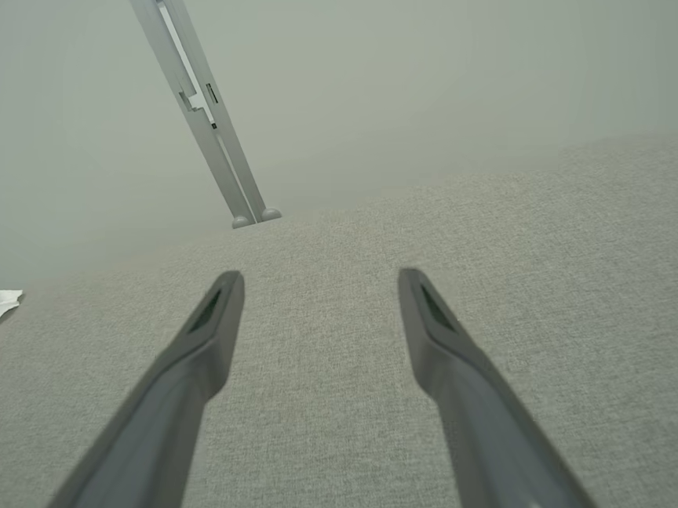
If I'm looking through this camera, how far away is the surface at (x=553, y=130) in millimetres? Answer: 770
Estimate depth: the surface at (x=166, y=0). Give it in millimetres. Answer: 596
camera to the surface at (x=27, y=178) distance pls
Give it in millimetres. Answer: 738
which one is more distant the surface at (x=85, y=298) or the surface at (x=264, y=496) Answer: surface at (x=85, y=298)
How far would I have to move to get from the surface at (x=166, y=0) to the surface at (x=85, y=298) in a straight line in millimetres? Answer: 502
Not the pixel distance, the real one: how far is the surface at (x=421, y=115) from the surface at (x=264, y=496) in millimetres? Answer: 688
What depth would a depth sensor at the camera report for the surface at (x=326, y=149) in millimetres? Answer: 756
please estimate depth for the surface at (x=421, y=115)
Give it in millimetres. Answer: 733
